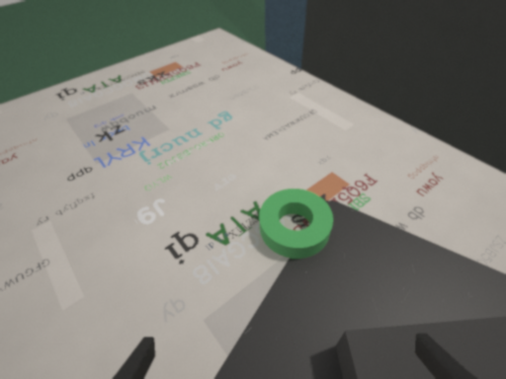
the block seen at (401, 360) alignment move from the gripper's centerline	Right 0.077 meters / down 0.050 meters
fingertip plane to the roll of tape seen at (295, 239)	0.145 meters
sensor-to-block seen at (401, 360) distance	0.183 meters
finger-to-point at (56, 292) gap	0.229 meters
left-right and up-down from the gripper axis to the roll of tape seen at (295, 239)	Right 0.024 meters / up 0.001 meters
